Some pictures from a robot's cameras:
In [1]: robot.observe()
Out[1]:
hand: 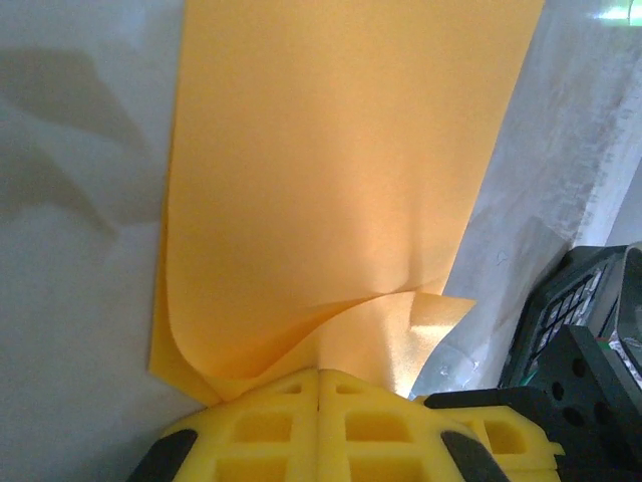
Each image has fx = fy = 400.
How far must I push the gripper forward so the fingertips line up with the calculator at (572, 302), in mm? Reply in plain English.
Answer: Along the tool axis, the calculator at (572, 302) sits beyond the tool tip by 158 mm.
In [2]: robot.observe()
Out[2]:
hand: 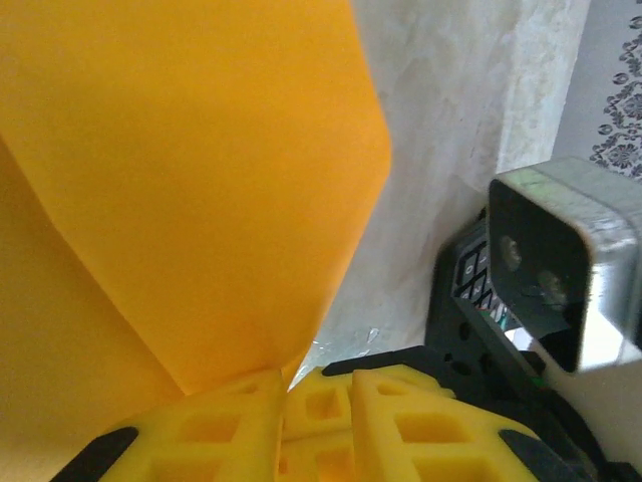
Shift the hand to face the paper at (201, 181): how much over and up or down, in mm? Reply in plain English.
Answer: To center the paper at (201, 181) on the tool axis, the gripper moves 23 mm left and 49 mm up.
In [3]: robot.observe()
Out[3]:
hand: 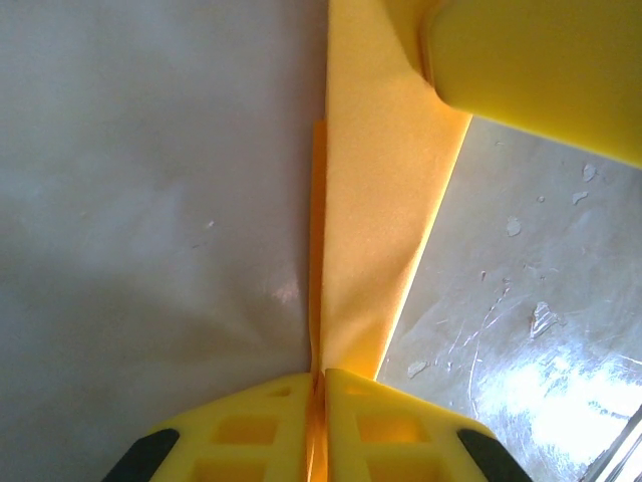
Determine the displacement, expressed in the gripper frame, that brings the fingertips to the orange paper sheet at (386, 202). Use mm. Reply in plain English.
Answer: The displacement from the fingertips to the orange paper sheet at (386, 202) in the end-effector frame is 15 mm right, 41 mm up and 15 mm forward.
